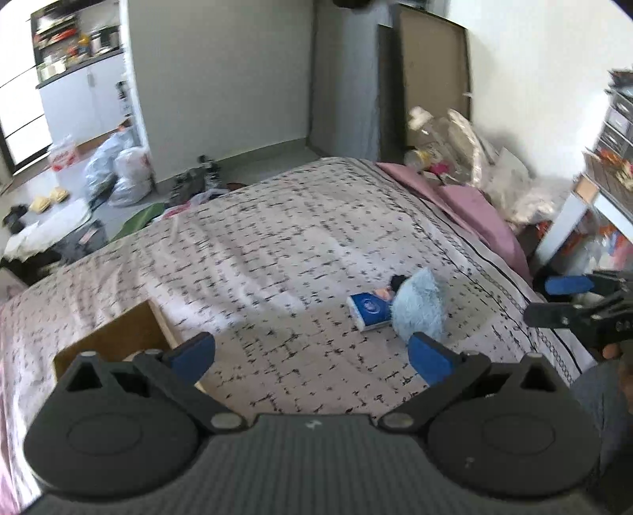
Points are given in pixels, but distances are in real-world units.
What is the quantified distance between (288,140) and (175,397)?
5.776 feet

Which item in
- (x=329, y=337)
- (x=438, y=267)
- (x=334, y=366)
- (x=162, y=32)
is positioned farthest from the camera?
(x=162, y=32)

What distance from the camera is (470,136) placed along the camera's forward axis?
1.864 feet

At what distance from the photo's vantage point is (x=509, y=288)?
1.370 feet

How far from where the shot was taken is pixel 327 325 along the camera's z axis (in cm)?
39.5

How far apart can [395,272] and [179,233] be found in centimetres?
38.2

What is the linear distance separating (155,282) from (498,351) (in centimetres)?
53.7

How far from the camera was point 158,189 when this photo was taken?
1.341m

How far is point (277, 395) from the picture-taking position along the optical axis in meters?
0.312

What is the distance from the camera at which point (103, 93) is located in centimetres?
159.4

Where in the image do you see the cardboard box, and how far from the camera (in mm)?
(115,337), 278 mm

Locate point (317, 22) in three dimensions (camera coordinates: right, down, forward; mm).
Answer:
(29, -1271, 1160)

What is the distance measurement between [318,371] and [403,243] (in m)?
0.265

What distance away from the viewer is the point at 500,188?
58.4cm

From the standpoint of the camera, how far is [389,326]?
0.393 meters

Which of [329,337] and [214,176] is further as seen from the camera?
[214,176]

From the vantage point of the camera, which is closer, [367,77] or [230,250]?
[230,250]

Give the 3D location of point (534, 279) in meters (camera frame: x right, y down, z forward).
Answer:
(0.569, 0.037, 0.600)
